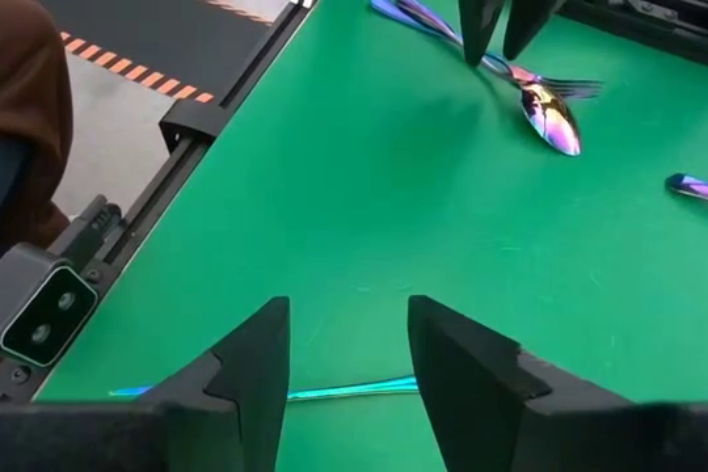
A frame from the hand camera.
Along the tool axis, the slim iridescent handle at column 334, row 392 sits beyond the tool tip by eight centimetres.
